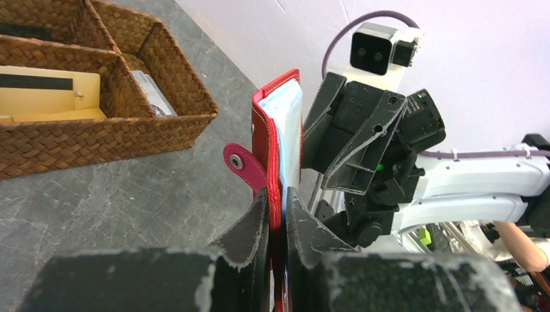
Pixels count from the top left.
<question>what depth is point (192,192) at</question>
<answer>Roughly 39.9 cm.</answer>
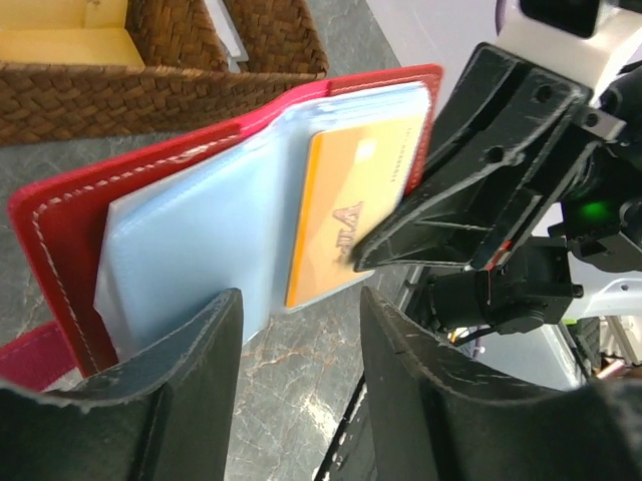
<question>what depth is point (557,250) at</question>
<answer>Roughly 41.9 cm.</answer>
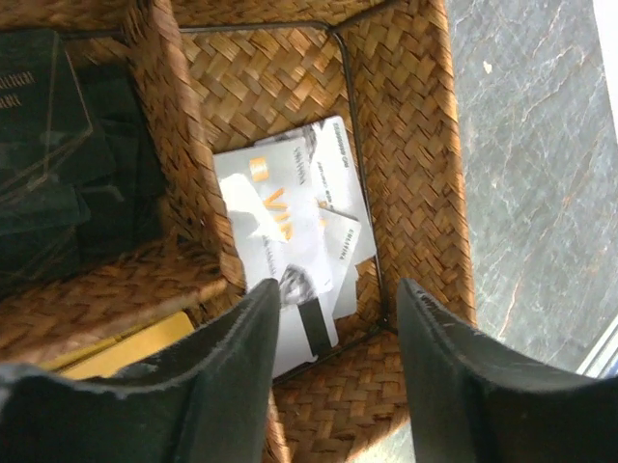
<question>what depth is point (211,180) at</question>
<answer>Roughly 13.2 cm.</answer>
